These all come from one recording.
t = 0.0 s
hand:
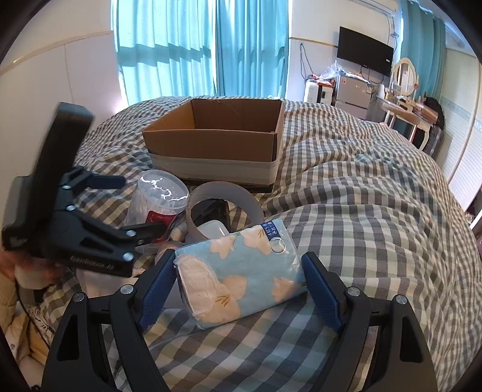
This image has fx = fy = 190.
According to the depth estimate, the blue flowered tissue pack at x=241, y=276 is 9.8 cm from the camera.
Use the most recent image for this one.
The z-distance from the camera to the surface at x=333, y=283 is 7.4 cm.
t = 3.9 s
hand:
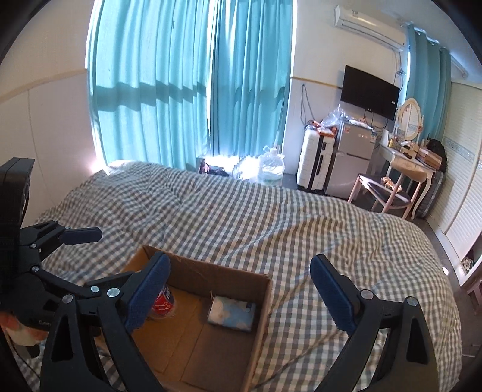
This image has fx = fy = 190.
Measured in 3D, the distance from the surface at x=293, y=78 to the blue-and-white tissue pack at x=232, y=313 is 214.9 cm.
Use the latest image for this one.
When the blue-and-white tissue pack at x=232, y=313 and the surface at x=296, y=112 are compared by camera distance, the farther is the surface at x=296, y=112.
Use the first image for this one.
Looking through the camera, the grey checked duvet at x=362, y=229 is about 13.7 cm away.
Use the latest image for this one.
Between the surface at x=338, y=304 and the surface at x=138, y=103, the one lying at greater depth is the surface at x=138, y=103.
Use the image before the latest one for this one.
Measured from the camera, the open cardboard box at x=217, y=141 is 24.9 cm away.
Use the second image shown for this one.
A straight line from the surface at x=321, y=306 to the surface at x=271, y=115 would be 214.6 cm long.
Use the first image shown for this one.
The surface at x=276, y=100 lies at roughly 35.0 cm from the camera.
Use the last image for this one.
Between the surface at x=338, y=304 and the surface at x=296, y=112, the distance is 214.6 cm.
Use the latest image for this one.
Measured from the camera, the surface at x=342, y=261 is 36.3 cm away.
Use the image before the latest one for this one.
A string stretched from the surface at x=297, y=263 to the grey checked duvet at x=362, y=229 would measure 8.0 cm.
